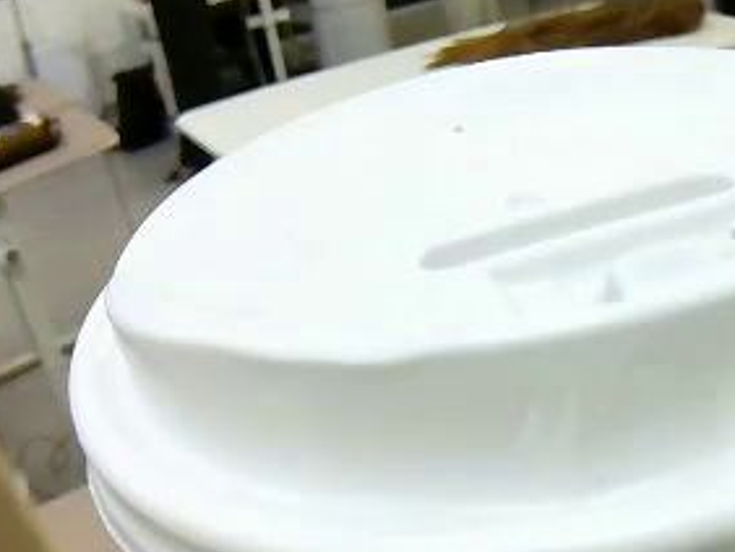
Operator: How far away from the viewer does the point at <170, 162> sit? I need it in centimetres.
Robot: 455
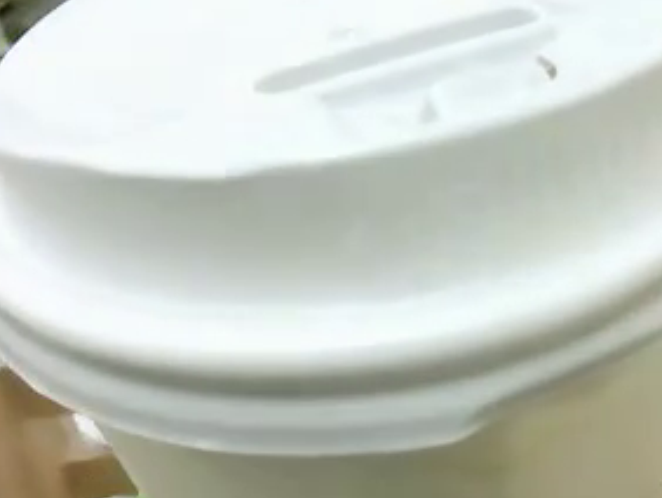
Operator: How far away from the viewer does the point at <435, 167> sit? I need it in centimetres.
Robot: 6
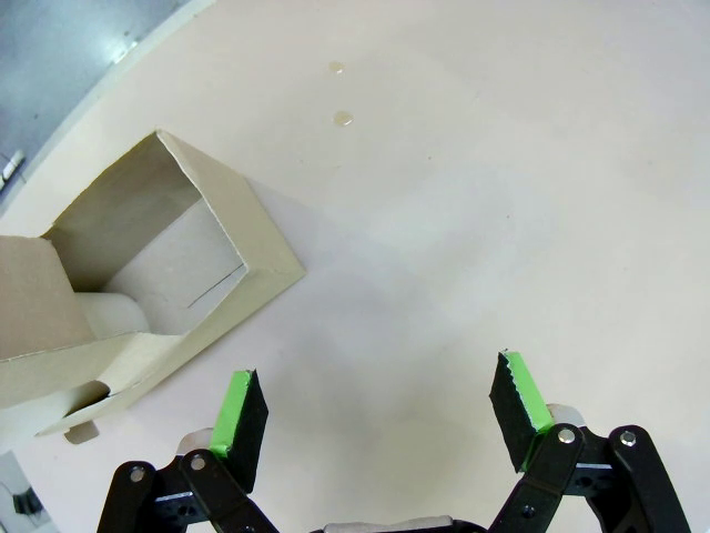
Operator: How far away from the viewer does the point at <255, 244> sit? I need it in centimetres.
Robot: 19
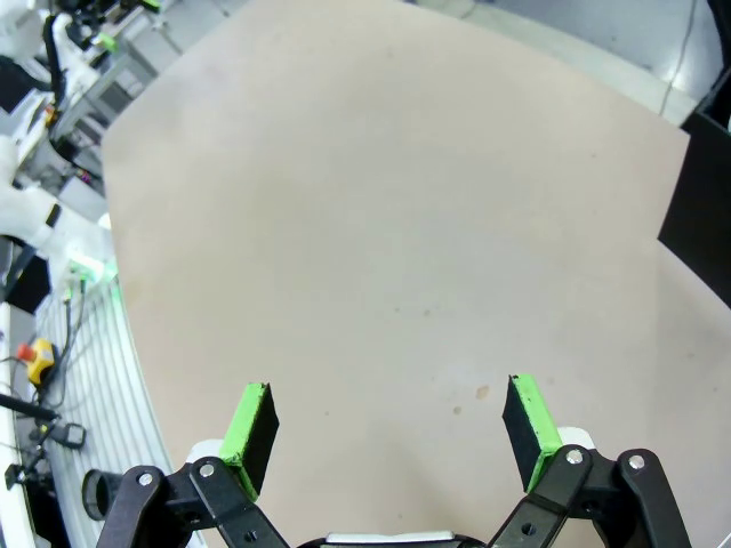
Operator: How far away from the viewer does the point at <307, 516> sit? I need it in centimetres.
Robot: 30
